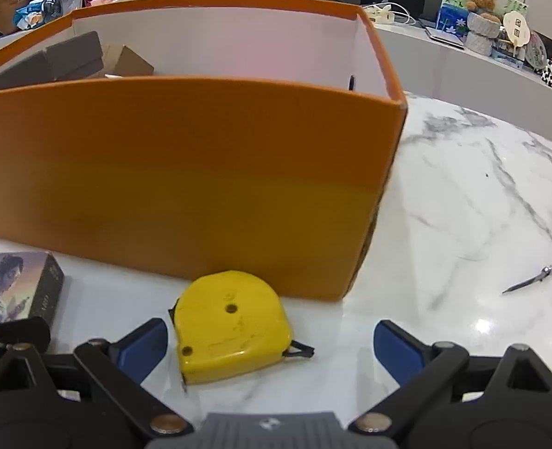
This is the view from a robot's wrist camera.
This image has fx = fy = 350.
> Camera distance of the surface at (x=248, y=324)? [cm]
From the lens, the surface at (x=248, y=324) is about 15.1cm away.
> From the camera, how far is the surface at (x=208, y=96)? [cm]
In camera coordinates, the surface at (x=208, y=96) has a depth of 11.1cm.
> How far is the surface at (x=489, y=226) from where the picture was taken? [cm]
Seen from the camera, the surface at (x=489, y=226) lies at a depth of 24.2cm.
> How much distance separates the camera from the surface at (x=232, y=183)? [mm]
The surface at (x=232, y=183) is at a depth of 137mm.
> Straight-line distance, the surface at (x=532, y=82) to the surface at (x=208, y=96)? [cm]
The straight-line distance between the surface at (x=532, y=82) and the surface at (x=208, y=96) is 153.1cm.
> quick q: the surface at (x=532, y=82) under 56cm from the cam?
No
